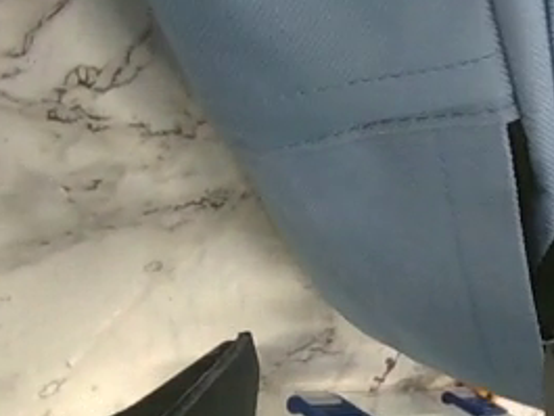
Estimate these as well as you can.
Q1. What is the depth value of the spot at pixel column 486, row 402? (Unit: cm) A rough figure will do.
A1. 38 centimetres.

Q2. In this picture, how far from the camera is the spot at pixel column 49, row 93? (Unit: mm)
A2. 213 millimetres.

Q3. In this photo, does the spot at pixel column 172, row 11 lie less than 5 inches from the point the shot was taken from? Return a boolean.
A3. False

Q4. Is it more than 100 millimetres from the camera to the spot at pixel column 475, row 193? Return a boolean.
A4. True

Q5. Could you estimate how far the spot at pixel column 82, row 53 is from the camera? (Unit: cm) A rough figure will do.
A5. 22 centimetres.

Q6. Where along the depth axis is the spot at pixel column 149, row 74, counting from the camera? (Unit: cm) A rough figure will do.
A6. 23 centimetres.

